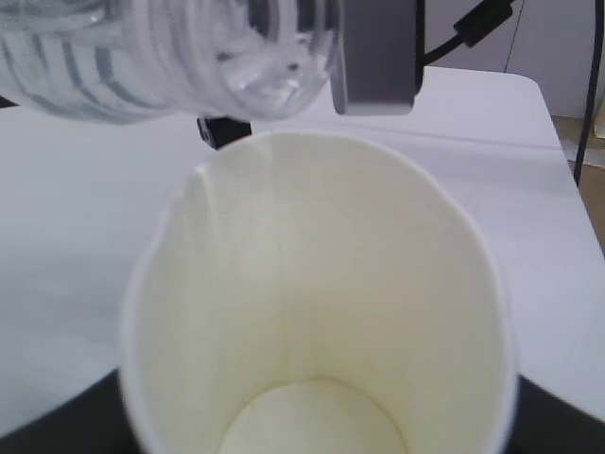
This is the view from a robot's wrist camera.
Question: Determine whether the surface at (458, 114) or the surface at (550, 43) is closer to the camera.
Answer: the surface at (458, 114)

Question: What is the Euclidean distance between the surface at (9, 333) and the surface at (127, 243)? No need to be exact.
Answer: roughly 80 mm

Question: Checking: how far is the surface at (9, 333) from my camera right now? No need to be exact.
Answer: roughly 239 mm

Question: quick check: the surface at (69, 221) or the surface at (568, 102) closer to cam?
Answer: the surface at (69, 221)

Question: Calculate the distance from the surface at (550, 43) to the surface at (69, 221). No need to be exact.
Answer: roughly 1709 mm

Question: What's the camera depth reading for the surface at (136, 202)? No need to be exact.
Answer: roughly 330 mm

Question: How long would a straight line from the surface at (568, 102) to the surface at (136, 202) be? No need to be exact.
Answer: roughly 1762 mm

